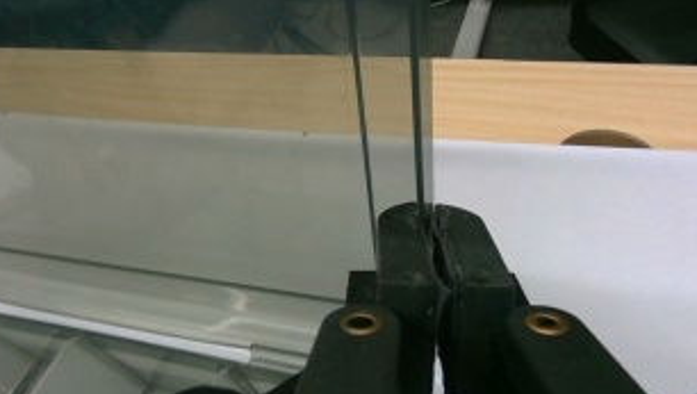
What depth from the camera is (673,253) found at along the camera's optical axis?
0.555 ft

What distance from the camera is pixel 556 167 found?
0.675 ft

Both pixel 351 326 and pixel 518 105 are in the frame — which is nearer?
pixel 351 326

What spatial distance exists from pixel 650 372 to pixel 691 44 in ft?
1.966

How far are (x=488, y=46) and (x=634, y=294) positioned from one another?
132.6 centimetres

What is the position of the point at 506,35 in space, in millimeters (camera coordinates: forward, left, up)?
(1396, -452, 460)

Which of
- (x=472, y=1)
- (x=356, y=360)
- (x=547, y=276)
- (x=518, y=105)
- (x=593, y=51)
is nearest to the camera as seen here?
(x=356, y=360)

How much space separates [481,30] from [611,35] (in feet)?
2.565

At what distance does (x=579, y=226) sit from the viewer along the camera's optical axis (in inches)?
7.27

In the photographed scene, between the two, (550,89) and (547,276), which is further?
(550,89)

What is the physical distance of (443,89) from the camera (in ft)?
0.960

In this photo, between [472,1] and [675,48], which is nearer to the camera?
[675,48]

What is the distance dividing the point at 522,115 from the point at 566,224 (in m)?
0.097

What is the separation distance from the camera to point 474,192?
0.676 feet

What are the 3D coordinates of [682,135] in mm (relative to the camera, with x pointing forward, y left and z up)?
(235, -166, 31)

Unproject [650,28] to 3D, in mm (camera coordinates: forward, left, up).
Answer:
(619, -391, 218)

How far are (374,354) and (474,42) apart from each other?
139.9cm

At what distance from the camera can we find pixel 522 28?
1.404 m

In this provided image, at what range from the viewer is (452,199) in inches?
8.12

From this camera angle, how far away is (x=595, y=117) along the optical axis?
25.4 centimetres

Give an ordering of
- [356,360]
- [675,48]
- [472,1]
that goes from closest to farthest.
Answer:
1. [356,360]
2. [675,48]
3. [472,1]

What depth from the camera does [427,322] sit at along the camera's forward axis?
0.076 metres

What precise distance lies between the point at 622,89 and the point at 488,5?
132.1 centimetres
